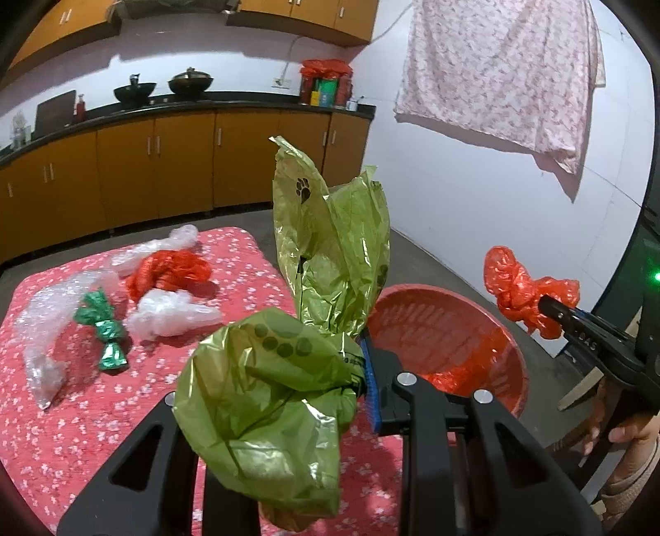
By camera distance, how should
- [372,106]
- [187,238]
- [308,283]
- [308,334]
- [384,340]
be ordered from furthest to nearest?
[372,106] > [384,340] > [187,238] > [308,283] > [308,334]

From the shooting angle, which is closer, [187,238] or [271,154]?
[187,238]

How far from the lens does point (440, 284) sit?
4.400 feet

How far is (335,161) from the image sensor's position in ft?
5.94

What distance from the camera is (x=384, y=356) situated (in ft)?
0.30

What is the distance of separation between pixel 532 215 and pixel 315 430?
1.40 m

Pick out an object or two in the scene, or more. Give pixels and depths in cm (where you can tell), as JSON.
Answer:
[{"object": "red basket", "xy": [446, 330], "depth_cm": 43.3}, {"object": "white bag", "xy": [173, 313], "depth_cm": 22.3}, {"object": "crumpled red bag", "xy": [169, 271], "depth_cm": 27.7}, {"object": "green bag", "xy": [289, 371], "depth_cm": 6.6}, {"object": "floral tablecloth", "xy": [83, 433]}, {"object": "green foil wrapper", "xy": [103, 326]}]

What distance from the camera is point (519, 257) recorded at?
3.520ft

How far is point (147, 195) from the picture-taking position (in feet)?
3.95

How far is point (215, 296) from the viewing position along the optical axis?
0.31 m

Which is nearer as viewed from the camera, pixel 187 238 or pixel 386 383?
pixel 386 383

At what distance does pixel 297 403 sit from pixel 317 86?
2279 millimetres

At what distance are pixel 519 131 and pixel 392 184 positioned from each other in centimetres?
101.9

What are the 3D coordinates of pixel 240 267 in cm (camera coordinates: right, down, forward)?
(-13.5, -0.1, 37.1)

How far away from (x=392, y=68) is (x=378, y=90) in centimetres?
22.5

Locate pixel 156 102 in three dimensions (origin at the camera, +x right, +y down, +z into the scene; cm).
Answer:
(-105.7, -101.1, 103.3)

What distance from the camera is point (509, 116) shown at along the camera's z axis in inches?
33.96

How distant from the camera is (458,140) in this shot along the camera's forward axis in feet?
3.96
